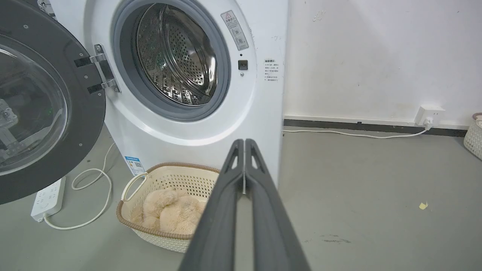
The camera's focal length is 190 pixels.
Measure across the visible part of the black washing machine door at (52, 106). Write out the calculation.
Physical size ≈ 41.7 cm
Edges: (52, 18), (52, 183)
Apparent size = 183 − 18 = 165 px
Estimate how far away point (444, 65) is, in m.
0.741
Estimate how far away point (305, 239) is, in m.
0.557
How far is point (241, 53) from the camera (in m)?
0.420
